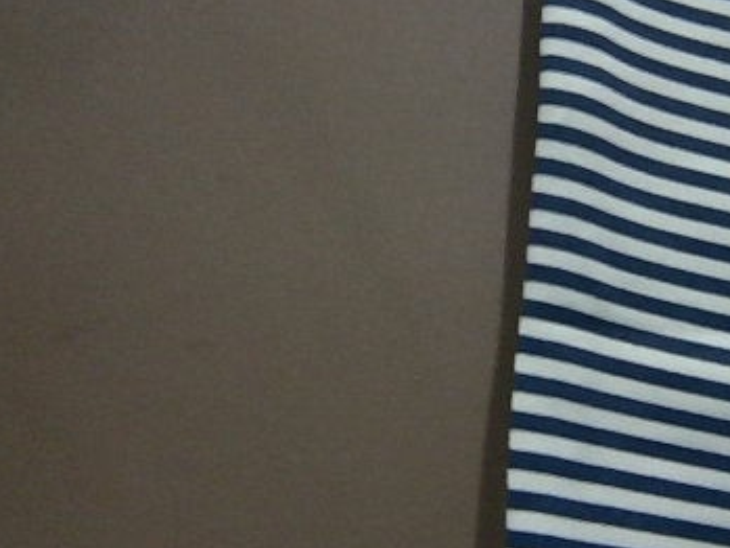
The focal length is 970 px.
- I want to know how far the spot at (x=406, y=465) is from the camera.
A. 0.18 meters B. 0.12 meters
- A
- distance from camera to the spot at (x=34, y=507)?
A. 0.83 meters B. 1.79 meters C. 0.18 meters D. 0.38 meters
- C
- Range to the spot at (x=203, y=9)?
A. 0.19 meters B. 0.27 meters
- A
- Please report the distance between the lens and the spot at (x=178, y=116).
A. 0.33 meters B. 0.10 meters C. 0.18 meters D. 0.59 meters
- C
